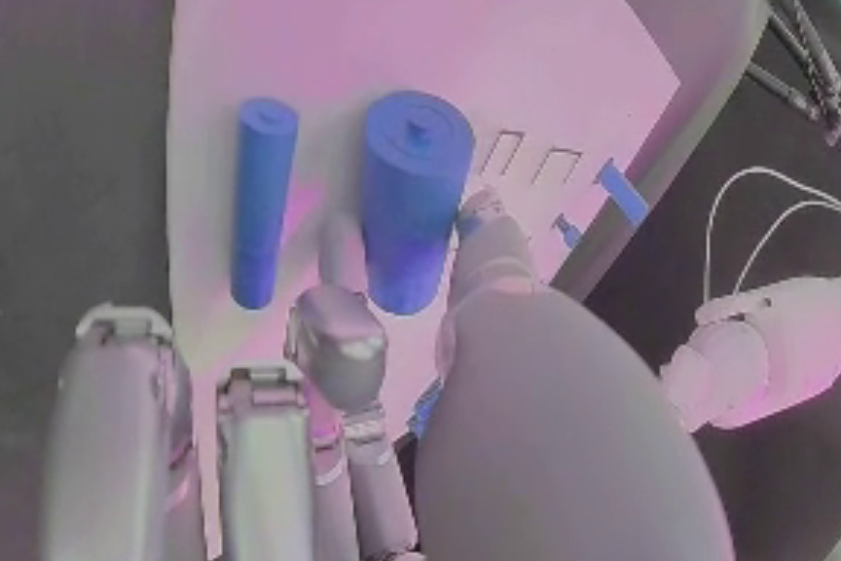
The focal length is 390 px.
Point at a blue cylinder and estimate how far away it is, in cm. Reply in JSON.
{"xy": [264, 127], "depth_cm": 7.9}
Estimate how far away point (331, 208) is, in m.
0.130
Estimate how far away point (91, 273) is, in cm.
8.3
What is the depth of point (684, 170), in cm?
62.1
